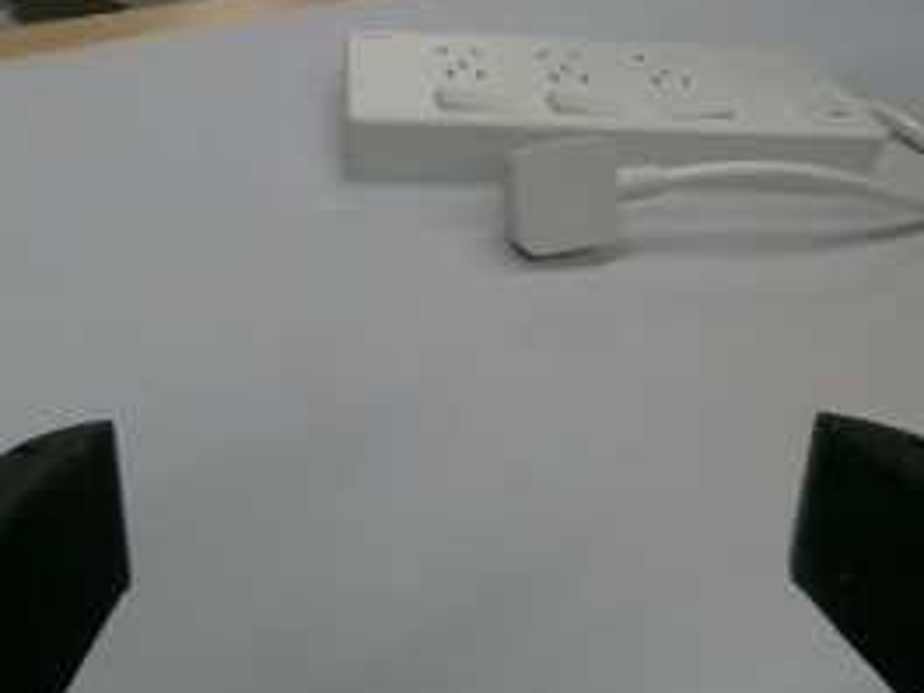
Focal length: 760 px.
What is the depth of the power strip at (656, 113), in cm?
30.2
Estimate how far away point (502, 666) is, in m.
0.163
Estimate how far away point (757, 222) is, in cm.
29.1
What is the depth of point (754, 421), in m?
0.217
